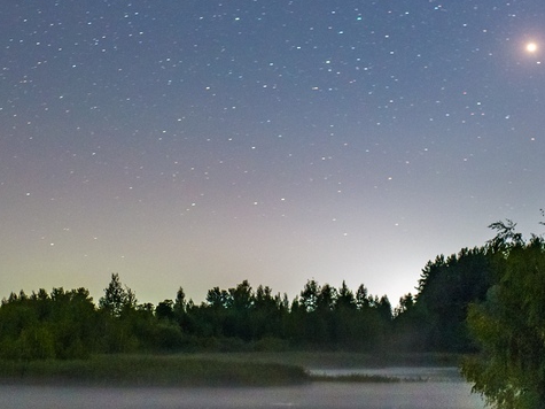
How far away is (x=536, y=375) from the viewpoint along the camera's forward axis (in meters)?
27.3

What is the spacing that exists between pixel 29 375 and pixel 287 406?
111 feet

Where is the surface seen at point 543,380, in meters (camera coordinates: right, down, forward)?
(6.44, 4.18, 27.15)

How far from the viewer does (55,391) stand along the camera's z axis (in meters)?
54.6

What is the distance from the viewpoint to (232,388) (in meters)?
56.5

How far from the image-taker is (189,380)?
65242 millimetres

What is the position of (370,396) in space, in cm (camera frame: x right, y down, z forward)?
(412, 814, 4811)

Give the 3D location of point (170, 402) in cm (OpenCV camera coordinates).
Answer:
(-409, 787, 4479)

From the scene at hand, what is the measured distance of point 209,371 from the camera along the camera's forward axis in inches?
2871

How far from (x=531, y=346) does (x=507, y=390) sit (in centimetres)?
282

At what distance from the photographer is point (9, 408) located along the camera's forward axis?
134 ft

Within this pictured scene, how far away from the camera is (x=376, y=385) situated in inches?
2316

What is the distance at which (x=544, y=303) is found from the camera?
87.8ft

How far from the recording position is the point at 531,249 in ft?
91.5
